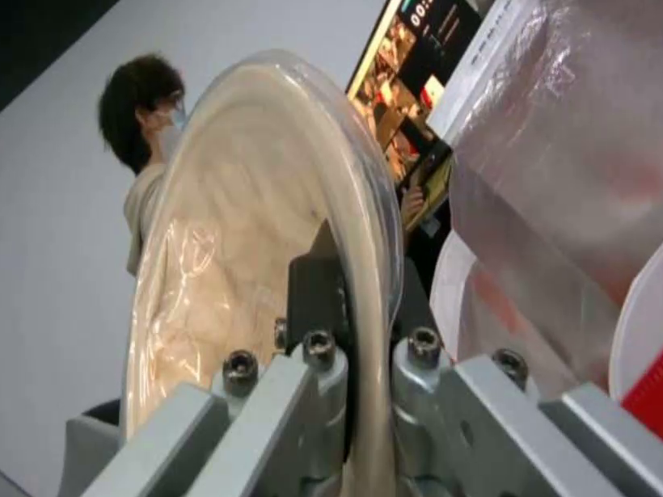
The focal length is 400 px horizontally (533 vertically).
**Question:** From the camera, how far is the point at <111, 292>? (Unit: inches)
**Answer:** Around 95.9 inches.

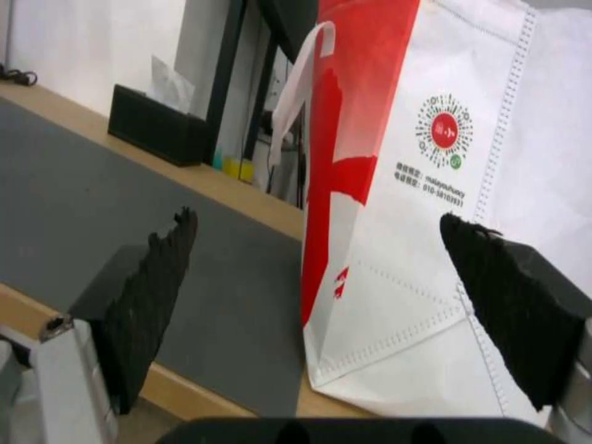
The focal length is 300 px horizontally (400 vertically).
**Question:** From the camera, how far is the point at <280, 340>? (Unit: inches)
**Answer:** Around 12.3 inches.

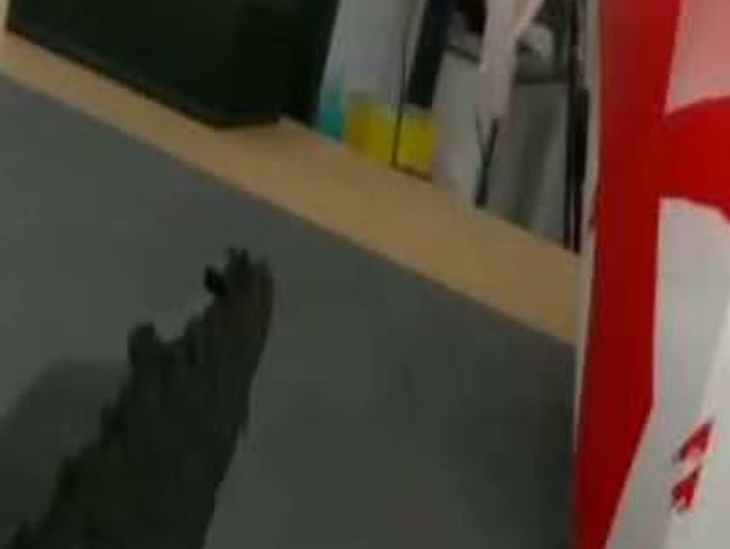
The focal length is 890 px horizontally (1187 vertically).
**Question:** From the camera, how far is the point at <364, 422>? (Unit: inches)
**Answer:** Around 16.1 inches.

